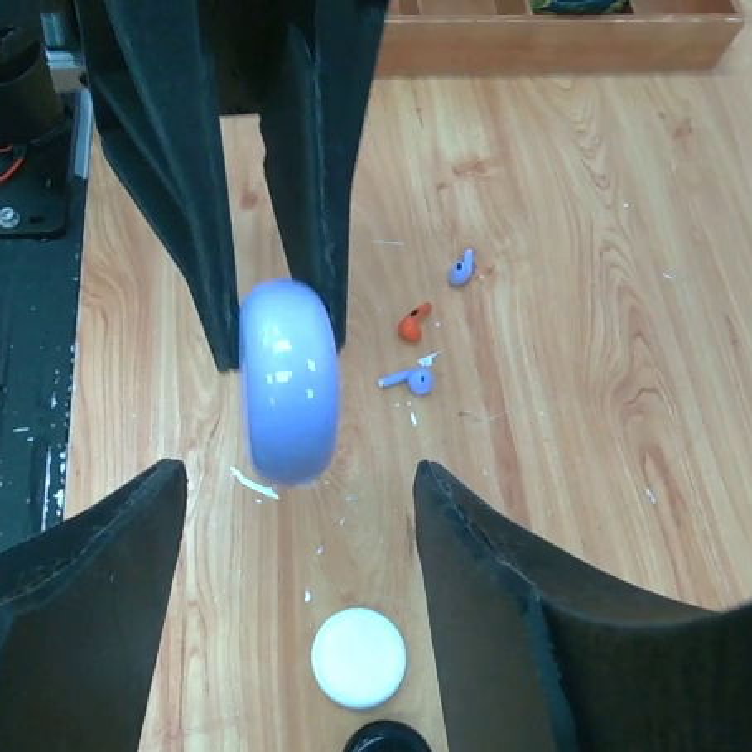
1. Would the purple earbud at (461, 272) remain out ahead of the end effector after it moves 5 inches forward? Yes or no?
yes
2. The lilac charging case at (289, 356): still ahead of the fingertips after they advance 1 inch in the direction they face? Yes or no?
no
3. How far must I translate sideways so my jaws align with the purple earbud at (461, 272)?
Centering the tool tip on the purple earbud at (461, 272) calls for a sideways translation of 3.8 inches right.
